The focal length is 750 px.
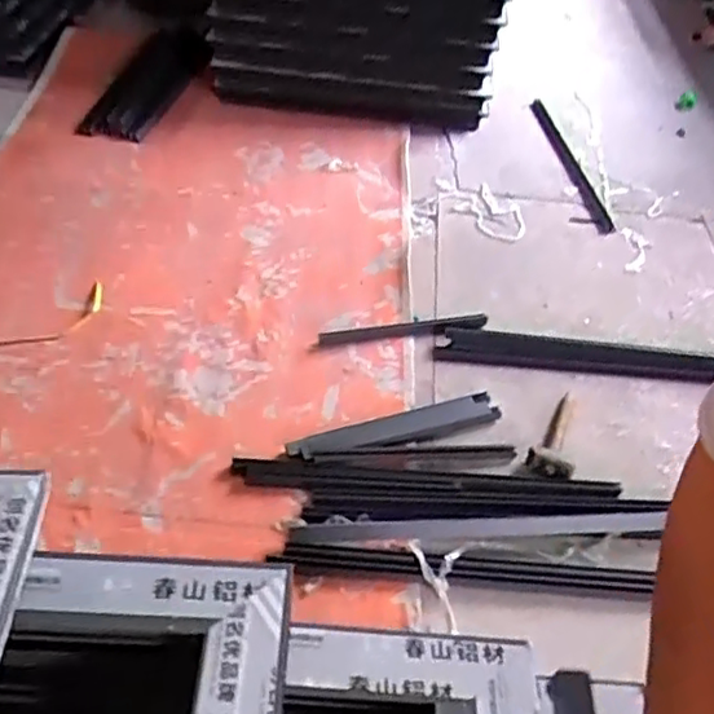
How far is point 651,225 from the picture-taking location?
2.34 m

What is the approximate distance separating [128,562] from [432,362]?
1376mm

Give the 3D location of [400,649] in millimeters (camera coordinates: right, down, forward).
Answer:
(31, 211, 544)

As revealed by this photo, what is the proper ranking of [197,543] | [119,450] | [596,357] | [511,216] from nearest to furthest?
1. [197,543]
2. [119,450]
3. [596,357]
4. [511,216]

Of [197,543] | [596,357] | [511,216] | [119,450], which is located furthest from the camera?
[511,216]

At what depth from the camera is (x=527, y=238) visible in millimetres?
2227

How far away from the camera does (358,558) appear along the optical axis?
143.7 centimetres

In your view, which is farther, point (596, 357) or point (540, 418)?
point (596, 357)

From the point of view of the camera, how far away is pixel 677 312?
2.06m

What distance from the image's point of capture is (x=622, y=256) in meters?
2.21

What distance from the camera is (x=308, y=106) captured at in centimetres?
278.9

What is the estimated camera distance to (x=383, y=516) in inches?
58.79

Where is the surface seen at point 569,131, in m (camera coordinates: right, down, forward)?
(0.743, -0.789, 2.634)

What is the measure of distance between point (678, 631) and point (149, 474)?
4.146 ft

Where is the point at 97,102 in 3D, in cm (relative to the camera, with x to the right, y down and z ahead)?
(-78.8, -77.2, 229.0)

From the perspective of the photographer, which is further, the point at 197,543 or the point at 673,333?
the point at 673,333

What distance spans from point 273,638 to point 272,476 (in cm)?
110.8

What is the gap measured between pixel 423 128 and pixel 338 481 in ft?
4.52

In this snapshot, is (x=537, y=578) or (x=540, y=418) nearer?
(x=537, y=578)

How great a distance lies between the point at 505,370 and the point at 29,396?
3.603ft

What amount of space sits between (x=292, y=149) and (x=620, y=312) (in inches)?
44.71

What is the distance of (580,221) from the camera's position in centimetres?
230.6

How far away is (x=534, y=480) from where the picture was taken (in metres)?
1.60
